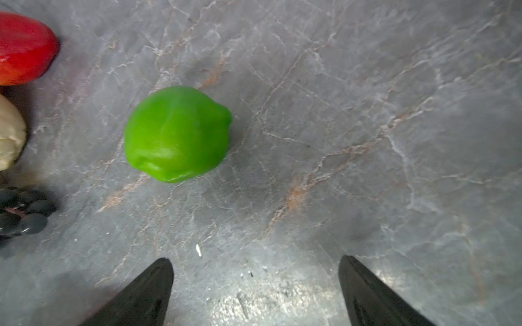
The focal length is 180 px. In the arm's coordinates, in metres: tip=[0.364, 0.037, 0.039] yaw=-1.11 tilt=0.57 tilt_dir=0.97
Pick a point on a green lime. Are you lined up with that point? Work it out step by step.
Green lime: pixel (176, 128)
Where the gripper would land: (270, 243)
Offset right in the image ≈ -0.040 m
Offset up in the image ≈ 0.067 m
Image right, in the arm's axes = (cos(yaw), sin(yaw)) = (cos(-1.11), sin(-1.11)) = (0.445, -0.896)
Image up, in the arm's axes = (-sin(yaw), cos(yaw)) = (0.896, 0.445)
Move = offset right × image right + offset up × image up = -0.040 × (0.445, -0.896) + 0.067 × (0.896, 0.445) = (0.042, 0.066) m
Target = tip + move = (0.364, 0.037) + (0.042, 0.066) = (0.406, 0.103) m
Length of the move = √(0.042² + 0.066²) = 0.078 m
Lined up (within 0.02 m)? 0.078 ≥ 0.02, so no
